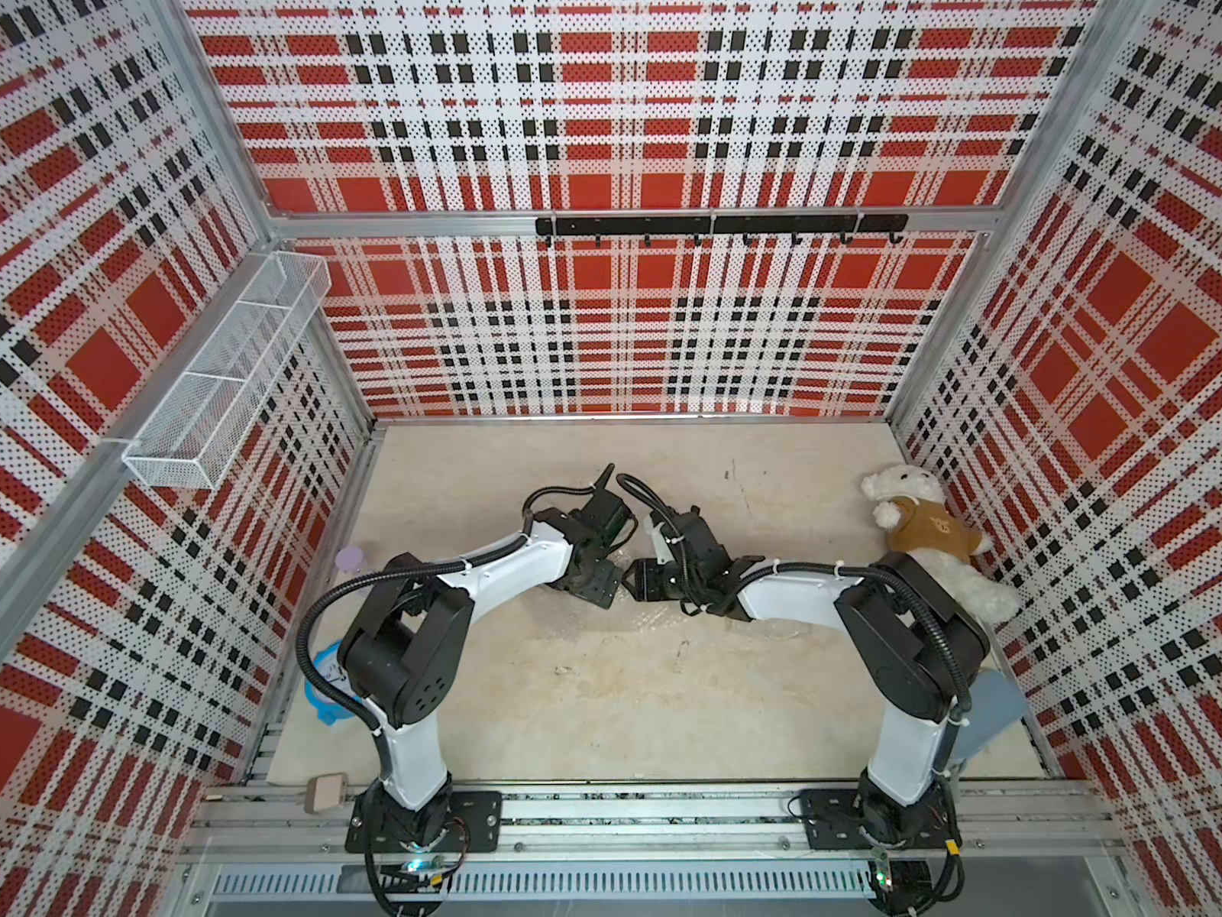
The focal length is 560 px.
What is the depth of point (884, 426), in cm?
124.6
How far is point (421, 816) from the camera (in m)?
0.642
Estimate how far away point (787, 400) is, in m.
1.253
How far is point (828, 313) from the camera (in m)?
1.080
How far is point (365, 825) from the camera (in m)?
0.742
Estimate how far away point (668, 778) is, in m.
0.787
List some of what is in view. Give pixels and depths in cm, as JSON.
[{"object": "white wire mesh shelf", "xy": [248, 345], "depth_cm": 81.5}, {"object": "white teddy bear brown shirt", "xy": [910, 503], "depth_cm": 98.1}]
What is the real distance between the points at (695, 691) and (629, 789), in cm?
17.0
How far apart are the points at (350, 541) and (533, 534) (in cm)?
57.7
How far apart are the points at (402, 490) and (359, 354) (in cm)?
29.1
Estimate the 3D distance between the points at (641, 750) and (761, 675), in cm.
22.2
